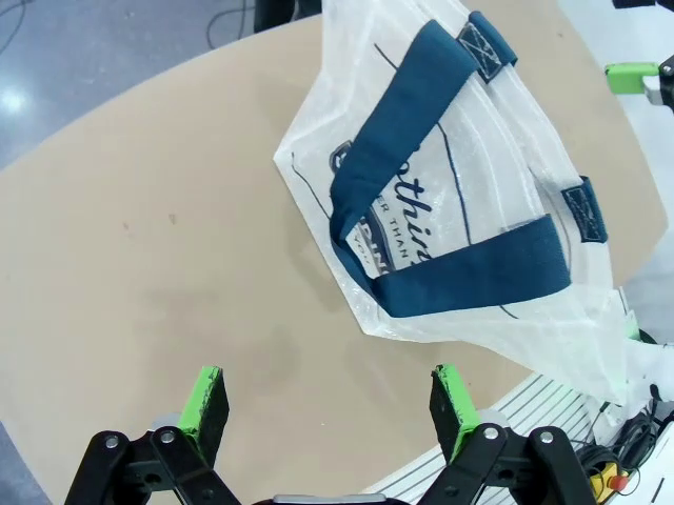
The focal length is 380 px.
Who's closer to the camera, the spot at column 14, row 136 or the spot at column 477, row 420?
=> the spot at column 477, row 420
